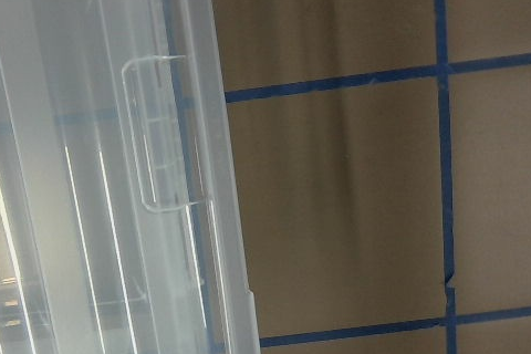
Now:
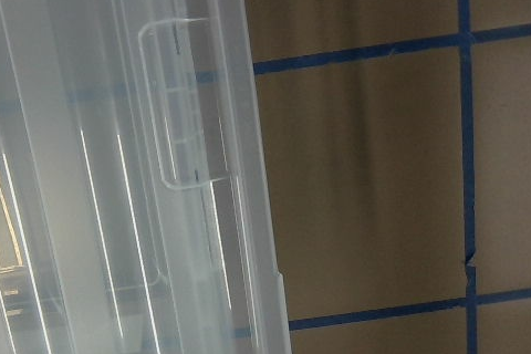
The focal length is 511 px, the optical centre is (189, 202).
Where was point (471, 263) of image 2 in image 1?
[450, 284]
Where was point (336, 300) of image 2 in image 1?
[319, 317]
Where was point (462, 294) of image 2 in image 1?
[442, 314]
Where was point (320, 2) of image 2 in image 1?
[303, 33]
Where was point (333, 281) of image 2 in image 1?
[316, 299]
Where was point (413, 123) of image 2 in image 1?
[392, 148]
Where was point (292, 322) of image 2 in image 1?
[276, 338]
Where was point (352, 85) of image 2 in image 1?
[334, 112]
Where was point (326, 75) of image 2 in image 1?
[309, 102]
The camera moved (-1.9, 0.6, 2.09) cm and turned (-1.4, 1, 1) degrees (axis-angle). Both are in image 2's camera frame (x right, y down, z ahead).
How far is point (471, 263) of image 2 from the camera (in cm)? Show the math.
Match in image 1: (450, 284)
Lens distortion: small
With the camera's turn undone = (450, 284) rotated by (1.4, -1, -1) degrees = (439, 266)
Shift in x = 439 - 471 = -32 px
Pixels from centre = 439 - 189 = 250 px
Depth = (focal length · move right - pixels from centre · move ahead) / shift = (511 · (-1.9) - 250 · 2.09) / (-32) = (-970.9 - 522.5) / (-32) = -1493.4 / (-32) = 46.7 cm
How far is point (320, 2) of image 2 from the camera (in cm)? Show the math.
Match in image 1: (303, 33)
Lens distortion: small
With the camera's turn undone = (303, 33) rotated by (1.4, -1, -1) degrees = (292, 18)
Shift in x = 292 - 320 = -28 px
Pixels from centre = 292 - 189 = 103 px
Depth = (focal length · move right - pixels from centre · move ahead) / shift = (511 · (-1.9) - 103 · 2.09) / (-28) = (-970.9 - 215.27) / (-28) = -1186.17 / (-28) = 42.4 cm
